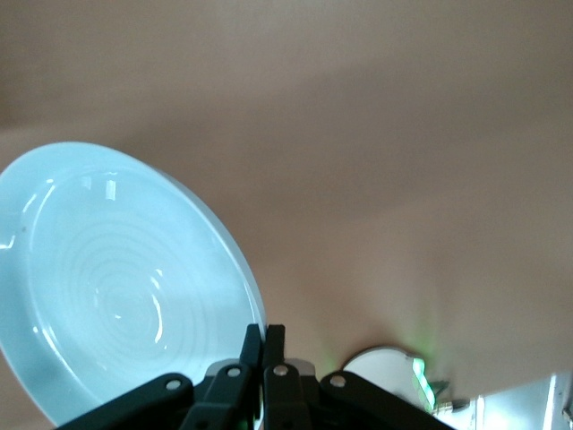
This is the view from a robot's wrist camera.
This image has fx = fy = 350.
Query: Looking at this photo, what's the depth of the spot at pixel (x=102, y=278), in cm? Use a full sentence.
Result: The spot at pixel (x=102, y=278) lies at roughly 18.2 centimetres from the camera.
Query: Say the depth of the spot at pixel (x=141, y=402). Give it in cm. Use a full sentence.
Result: Seen from the camera, the spot at pixel (x=141, y=402) lies at a depth of 10.0 centimetres.
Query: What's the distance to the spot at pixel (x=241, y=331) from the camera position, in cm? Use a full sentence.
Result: The photo places the spot at pixel (x=241, y=331) at a depth of 16.6 centimetres.
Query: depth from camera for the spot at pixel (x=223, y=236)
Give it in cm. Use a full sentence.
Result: The distance from the camera to the spot at pixel (x=223, y=236) is 14.5 centimetres.
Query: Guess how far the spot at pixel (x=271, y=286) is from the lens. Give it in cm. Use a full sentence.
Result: In camera coordinates, the spot at pixel (x=271, y=286) has a depth of 52.3 centimetres.
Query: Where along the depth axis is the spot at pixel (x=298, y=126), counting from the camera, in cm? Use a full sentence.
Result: The spot at pixel (x=298, y=126) sits 42.4 centimetres from the camera.
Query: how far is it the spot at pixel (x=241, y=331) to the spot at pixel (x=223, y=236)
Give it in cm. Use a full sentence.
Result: The actual distance between the spot at pixel (x=241, y=331) and the spot at pixel (x=223, y=236) is close to 5.1 centimetres.
